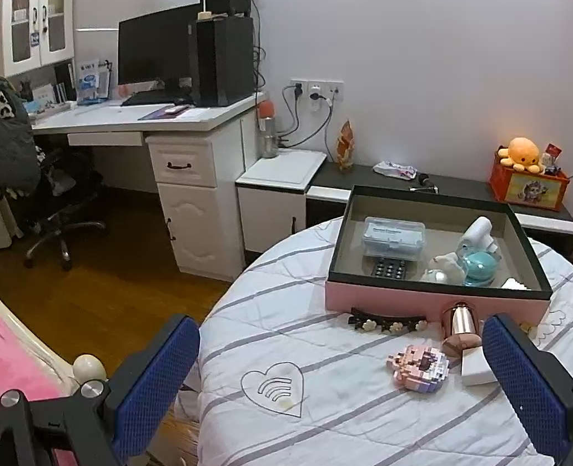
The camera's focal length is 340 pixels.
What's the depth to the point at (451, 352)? 0.33 m
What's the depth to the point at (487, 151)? 1.35 m
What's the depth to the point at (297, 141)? 1.63 m
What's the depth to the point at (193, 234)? 1.44 m
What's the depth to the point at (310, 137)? 1.60 m
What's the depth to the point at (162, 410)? 0.09 m
